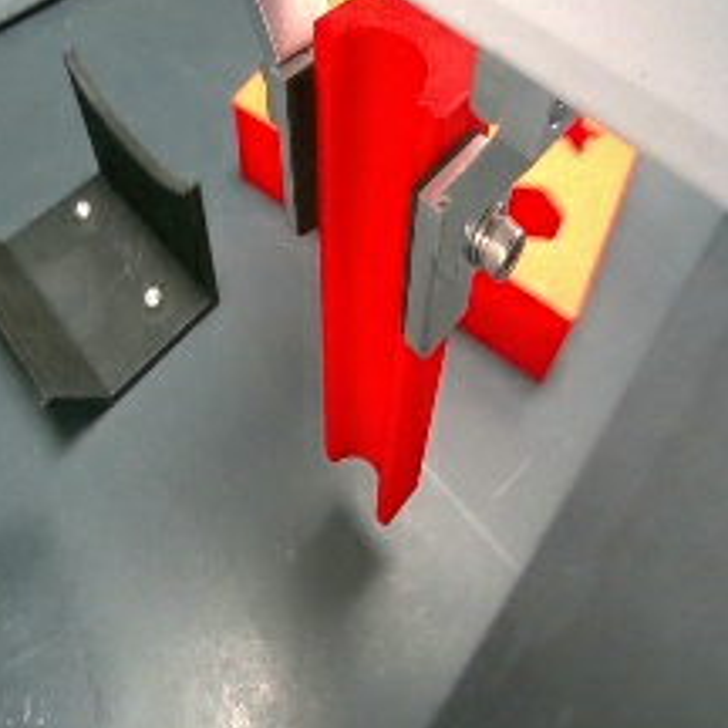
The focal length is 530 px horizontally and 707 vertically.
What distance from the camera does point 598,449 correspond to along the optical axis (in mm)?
294

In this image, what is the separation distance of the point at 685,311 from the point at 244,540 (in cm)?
28.8

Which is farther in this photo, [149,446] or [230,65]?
[230,65]

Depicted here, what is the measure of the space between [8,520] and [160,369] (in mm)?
95

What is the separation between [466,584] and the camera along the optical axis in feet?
0.873

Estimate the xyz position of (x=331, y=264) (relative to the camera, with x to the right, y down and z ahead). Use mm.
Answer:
(-11, -24, 171)

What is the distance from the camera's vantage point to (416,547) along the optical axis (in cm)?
27.2

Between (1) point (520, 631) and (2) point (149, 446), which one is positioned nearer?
(1) point (520, 631)

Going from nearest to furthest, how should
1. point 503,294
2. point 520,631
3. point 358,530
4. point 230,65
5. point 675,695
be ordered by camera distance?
point 675,695, point 520,631, point 358,530, point 503,294, point 230,65

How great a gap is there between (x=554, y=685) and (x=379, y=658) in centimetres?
7.8

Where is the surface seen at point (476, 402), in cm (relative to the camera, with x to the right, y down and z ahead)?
(6.6, 1.7, 31.1)

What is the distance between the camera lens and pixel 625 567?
9.17 inches

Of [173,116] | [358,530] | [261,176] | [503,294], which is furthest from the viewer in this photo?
[173,116]

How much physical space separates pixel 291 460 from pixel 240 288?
0.315 ft

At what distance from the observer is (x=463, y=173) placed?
0.378 ft

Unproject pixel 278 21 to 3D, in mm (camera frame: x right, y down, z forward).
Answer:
(-22, -67, 135)

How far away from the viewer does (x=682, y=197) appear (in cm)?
40.1

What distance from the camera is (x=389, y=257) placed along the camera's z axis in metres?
0.163

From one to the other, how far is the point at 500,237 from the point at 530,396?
21.3 centimetres

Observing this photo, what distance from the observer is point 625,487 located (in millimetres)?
265

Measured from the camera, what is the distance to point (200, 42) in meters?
0.432

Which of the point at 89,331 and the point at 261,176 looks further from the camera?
the point at 261,176
